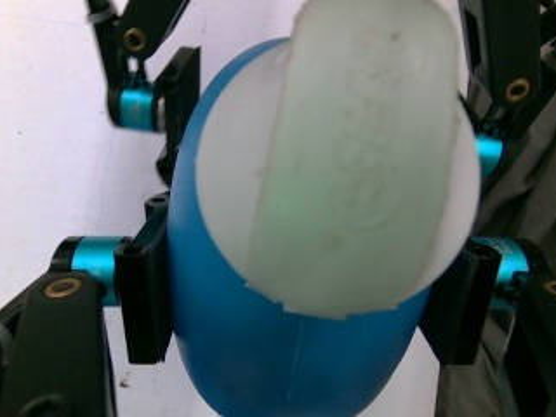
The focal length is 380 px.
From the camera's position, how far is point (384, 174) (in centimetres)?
5.7

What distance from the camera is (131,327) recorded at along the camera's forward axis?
81mm

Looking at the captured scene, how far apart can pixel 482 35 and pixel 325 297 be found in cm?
7.9

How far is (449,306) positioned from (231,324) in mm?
49

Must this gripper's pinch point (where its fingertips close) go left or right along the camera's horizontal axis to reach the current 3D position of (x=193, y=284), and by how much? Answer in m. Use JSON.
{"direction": "left", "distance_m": 0.021}

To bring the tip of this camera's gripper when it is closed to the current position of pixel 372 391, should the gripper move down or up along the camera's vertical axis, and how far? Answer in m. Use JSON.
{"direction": "down", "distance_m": 0.035}

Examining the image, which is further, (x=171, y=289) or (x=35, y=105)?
(x=35, y=105)

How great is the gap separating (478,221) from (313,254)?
0.383 meters

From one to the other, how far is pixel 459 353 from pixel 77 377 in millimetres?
78

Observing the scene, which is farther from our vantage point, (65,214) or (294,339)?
(65,214)

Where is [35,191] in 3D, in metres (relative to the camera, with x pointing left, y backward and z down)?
(0.202, -0.301, -0.014)

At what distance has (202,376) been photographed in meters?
0.086

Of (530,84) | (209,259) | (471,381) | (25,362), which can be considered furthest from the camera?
(471,381)

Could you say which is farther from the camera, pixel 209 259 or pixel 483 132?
pixel 483 132

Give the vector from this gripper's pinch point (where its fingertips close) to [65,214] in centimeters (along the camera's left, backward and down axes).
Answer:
(18.0, -18.8, -0.2)

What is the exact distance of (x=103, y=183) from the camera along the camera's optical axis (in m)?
0.307

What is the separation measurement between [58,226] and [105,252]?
26.3 centimetres

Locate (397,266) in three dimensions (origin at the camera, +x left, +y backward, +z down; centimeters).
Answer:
(-1.9, -6.2, 0.9)

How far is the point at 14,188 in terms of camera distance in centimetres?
29.9

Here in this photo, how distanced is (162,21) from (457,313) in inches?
3.94

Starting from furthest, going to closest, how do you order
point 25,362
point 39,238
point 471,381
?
point 471,381 > point 39,238 > point 25,362

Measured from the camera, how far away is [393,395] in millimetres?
320

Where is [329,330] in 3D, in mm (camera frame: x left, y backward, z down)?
(-10, -76, 24)

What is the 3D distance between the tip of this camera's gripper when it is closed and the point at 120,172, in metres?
0.240

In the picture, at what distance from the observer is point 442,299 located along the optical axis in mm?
90

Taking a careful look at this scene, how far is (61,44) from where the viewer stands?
0.311 metres

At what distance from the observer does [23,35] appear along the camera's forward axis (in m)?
0.308
